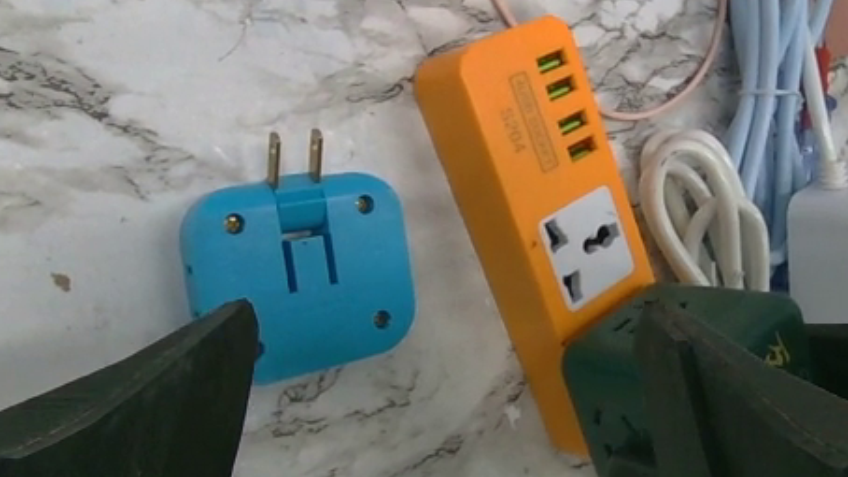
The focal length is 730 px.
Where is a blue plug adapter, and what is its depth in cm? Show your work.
Location: (305, 245)
Edge pixels: (271, 135), (317, 368)
Span in the image = √((317 − 271)² + (368 − 135)²) = 237 px
Actual span ≈ 7.2 cm
Depth = focal length × actual span ÷ span in the image = 730 × 7.2 ÷ 237 = 22.2 cm
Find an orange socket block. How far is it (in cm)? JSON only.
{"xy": [508, 107], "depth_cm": 23.5}
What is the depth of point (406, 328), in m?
0.231
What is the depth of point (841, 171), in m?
0.319
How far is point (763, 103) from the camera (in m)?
0.318
